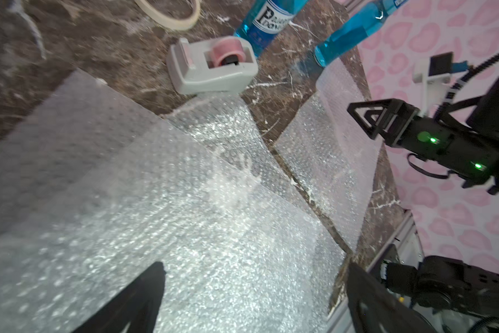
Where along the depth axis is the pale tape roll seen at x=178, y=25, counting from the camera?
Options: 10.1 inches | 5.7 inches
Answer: 10.1 inches
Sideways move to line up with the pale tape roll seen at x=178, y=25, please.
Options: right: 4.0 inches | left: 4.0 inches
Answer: left: 4.0 inches
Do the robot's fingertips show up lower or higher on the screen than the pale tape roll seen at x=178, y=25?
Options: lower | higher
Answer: lower
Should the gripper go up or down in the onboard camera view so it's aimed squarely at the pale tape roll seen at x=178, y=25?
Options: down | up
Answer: up
